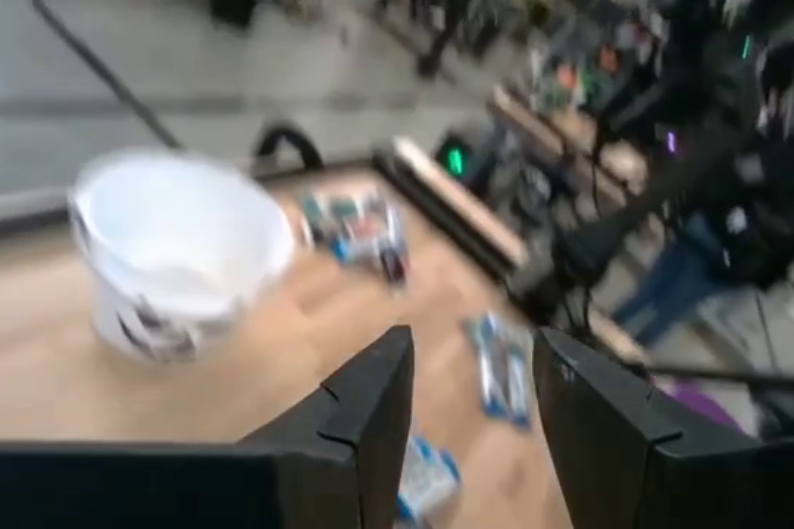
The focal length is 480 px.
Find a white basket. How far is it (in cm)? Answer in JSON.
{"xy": [175, 265], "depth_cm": 45.5}
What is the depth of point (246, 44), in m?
3.088
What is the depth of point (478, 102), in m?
5.088
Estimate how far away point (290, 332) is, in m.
0.482
